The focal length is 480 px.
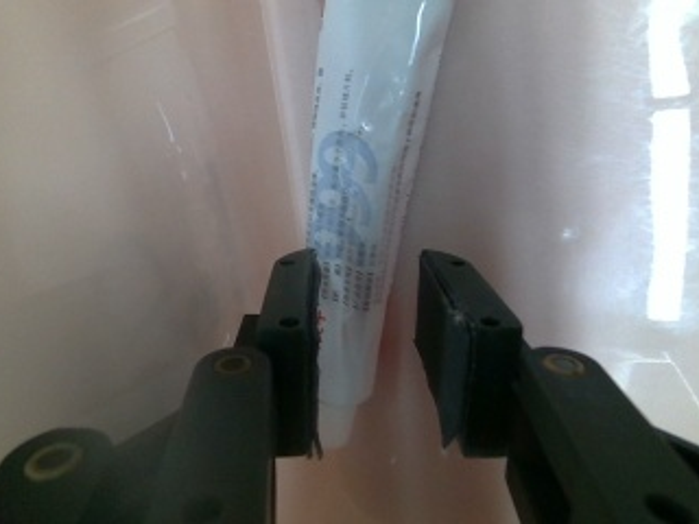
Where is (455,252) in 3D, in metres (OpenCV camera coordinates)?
(0.028, -0.003, 0.130)

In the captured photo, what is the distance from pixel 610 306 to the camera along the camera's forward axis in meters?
0.122

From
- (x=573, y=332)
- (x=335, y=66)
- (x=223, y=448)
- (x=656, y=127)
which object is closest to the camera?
(x=223, y=448)

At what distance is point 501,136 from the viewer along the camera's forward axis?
0.384 feet

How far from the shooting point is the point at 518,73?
0.366ft

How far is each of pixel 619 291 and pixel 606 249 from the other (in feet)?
0.037

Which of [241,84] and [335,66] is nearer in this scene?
[335,66]

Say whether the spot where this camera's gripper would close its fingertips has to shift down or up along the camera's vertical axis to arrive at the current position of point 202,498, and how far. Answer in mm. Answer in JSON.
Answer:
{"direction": "down", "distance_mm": 17}

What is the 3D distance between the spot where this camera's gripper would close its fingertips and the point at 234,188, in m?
0.055

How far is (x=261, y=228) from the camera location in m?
0.144

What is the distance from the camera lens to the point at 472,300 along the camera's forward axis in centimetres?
8.1

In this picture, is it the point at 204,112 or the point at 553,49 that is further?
the point at 204,112

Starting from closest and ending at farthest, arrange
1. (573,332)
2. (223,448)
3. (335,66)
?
(223,448) → (335,66) → (573,332)

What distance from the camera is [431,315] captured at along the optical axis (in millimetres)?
91

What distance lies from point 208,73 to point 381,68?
0.067 meters

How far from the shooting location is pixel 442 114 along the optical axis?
0.392 feet

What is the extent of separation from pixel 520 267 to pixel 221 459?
0.097 m

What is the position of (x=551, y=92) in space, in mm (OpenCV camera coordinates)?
(46, -39, 111)

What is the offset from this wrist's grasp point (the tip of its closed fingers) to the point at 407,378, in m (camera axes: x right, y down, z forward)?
(0.014, 0.030, 0.035)

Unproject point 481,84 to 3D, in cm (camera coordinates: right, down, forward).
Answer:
(3.1, -4.2, 11.4)

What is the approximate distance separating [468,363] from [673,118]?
76 millimetres

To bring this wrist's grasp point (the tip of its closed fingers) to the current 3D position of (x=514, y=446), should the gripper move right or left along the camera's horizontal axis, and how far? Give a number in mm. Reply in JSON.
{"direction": "right", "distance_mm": 22}

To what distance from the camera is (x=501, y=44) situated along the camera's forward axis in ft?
0.362

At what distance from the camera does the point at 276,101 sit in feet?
0.426

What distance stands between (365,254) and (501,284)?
0.164ft
